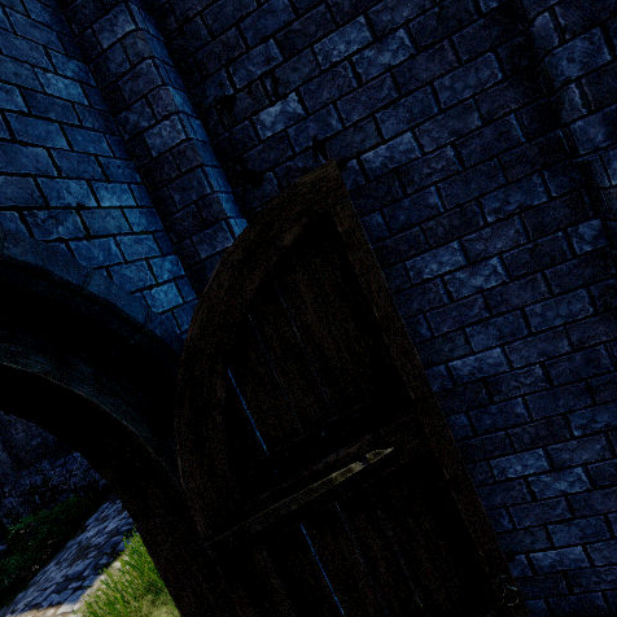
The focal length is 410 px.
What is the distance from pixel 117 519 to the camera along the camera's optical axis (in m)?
8.47

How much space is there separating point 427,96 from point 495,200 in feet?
2.49

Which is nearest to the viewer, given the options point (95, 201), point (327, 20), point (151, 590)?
point (95, 201)

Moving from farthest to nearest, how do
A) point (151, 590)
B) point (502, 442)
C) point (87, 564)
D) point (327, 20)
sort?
1. point (87, 564)
2. point (151, 590)
3. point (502, 442)
4. point (327, 20)

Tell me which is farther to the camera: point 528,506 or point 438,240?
point 528,506

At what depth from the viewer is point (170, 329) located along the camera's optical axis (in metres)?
2.10

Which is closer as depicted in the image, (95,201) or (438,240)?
(95,201)

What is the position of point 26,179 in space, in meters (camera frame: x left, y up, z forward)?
(1.35, 0.62, 1.96)

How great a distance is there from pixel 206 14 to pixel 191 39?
0.61 ft

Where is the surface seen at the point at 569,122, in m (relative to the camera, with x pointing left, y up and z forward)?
(-1.40, 1.00, 2.19)

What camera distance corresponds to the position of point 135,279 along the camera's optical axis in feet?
7.86

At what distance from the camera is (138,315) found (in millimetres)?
1926

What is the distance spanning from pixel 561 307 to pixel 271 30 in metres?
2.55

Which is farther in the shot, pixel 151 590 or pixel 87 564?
pixel 87 564

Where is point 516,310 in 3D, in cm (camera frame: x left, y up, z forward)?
(-132, -1, 264)

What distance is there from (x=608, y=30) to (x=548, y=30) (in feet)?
0.85

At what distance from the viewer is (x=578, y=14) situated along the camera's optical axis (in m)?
1.97

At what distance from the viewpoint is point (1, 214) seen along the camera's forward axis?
1.78 meters

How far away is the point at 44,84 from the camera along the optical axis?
7.47ft

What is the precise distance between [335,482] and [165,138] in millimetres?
2323

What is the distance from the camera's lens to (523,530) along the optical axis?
9.77 feet

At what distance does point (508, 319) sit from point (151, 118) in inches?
105

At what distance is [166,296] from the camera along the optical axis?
8.51ft
